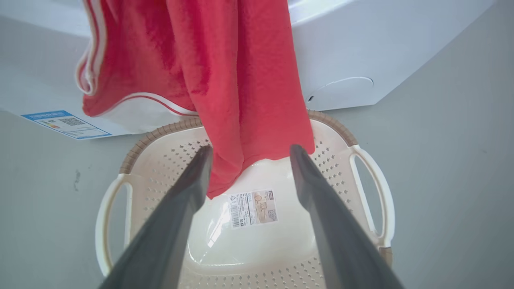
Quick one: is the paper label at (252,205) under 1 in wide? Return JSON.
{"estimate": false}
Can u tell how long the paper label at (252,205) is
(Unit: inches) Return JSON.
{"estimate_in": 3.2}
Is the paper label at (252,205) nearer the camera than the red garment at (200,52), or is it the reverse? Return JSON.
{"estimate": "red garment"}
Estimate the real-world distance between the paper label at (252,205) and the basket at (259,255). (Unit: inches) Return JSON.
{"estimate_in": 3.2}
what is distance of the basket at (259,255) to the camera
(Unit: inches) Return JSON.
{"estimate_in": 13.0}
